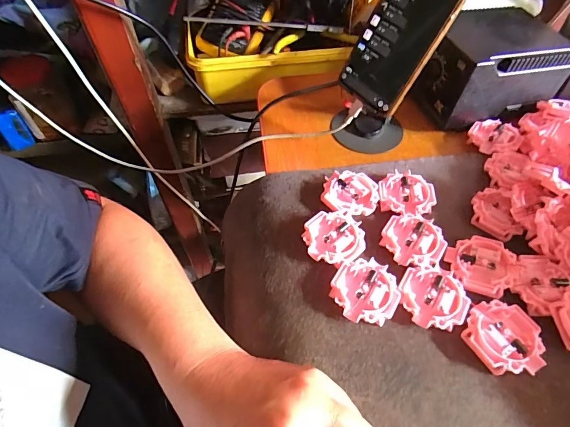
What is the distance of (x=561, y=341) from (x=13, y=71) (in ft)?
2.658

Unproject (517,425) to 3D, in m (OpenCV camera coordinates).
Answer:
(0.160, 0.147, 0.254)

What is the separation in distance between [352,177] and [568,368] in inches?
8.96

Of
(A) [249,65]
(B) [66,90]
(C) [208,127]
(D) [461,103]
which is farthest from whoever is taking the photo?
(C) [208,127]

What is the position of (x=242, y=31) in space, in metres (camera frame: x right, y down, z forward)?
(-0.060, -0.257, 0.518)

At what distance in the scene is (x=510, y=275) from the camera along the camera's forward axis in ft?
0.984

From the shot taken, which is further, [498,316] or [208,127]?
[208,127]

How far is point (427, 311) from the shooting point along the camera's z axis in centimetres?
28.7

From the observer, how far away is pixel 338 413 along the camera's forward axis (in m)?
0.203

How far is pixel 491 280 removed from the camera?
29.8 cm

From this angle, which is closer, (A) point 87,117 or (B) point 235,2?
(B) point 235,2

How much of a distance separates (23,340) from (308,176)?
27.0 cm

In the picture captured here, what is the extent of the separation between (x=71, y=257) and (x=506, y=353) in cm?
34.0

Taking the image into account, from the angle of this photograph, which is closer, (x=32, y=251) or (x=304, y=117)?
(x=32, y=251)

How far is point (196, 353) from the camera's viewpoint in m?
0.246

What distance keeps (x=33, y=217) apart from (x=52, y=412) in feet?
0.452

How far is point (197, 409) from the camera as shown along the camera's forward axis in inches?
8.76

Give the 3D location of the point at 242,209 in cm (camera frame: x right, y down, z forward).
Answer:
(-4.5, -0.4, 38.7)

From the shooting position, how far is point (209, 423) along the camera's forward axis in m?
0.213

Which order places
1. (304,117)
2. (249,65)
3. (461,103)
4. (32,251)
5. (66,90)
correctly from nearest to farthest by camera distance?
1. (32,251)
2. (461,103)
3. (304,117)
4. (249,65)
5. (66,90)

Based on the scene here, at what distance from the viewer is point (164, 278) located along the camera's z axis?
0.298m

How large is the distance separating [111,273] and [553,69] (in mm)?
484

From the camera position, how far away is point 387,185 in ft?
1.202
